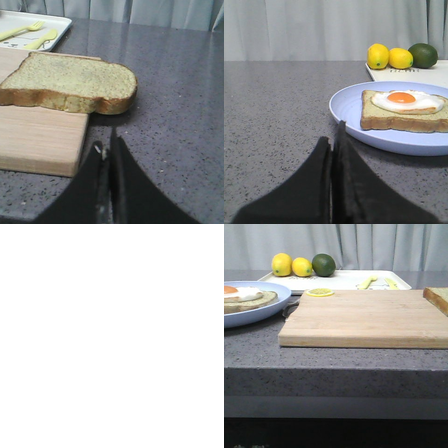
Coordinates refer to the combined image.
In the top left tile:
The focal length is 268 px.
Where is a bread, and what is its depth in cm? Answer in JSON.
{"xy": [69, 83], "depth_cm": 28.9}
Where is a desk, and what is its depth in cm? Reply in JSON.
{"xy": [192, 126], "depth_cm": 29.9}
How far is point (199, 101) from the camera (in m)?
0.357
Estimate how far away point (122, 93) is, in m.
0.284
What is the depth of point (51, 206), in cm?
6.9
